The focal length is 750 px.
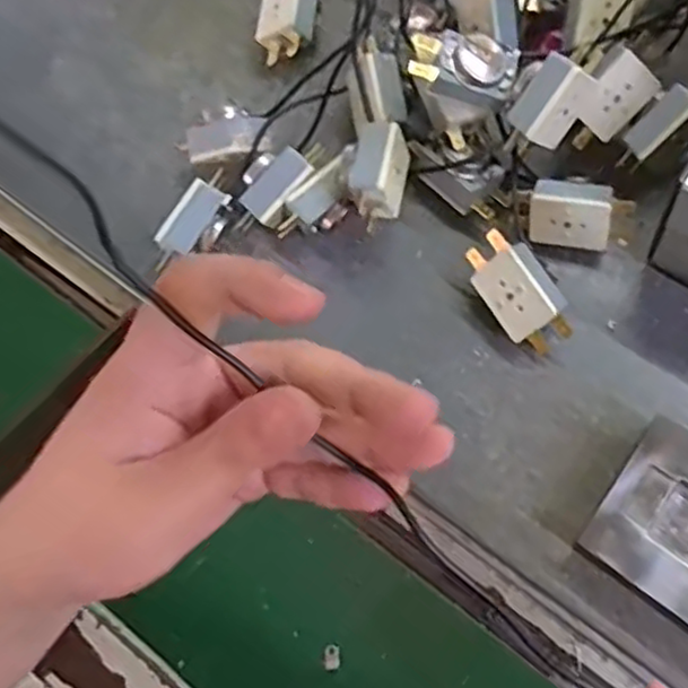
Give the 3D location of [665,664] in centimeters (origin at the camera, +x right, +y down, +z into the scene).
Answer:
(13.1, 12.9, 30.2)

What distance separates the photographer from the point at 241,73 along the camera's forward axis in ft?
1.45

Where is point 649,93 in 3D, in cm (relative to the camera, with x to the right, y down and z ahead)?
(14.7, -12.1, 33.8)

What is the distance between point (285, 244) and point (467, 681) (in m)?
0.23

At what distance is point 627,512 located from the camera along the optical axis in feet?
0.99

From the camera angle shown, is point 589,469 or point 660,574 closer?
point 660,574

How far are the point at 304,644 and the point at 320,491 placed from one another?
0.15m

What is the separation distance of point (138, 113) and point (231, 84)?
5.5 cm

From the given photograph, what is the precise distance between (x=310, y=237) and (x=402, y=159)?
68 millimetres

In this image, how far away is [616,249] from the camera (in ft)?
1.19

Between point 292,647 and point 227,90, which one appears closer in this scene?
point 292,647

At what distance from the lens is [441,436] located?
0.23m

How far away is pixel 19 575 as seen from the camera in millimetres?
259

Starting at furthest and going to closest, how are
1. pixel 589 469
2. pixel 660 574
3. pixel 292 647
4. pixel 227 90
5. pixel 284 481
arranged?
1. pixel 227 90
2. pixel 292 647
3. pixel 589 469
4. pixel 660 574
5. pixel 284 481

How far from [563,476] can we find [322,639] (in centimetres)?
13.7

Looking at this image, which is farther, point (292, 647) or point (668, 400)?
point (292, 647)

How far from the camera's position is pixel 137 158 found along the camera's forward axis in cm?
42.9

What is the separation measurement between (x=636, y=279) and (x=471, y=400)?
10.2 cm

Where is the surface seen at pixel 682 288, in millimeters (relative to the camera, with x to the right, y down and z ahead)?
(166, -27, 349)

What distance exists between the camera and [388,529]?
375mm

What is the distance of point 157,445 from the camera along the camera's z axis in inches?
9.31

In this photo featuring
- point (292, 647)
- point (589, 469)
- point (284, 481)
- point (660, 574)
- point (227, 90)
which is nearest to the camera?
point (284, 481)

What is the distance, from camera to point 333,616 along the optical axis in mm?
371
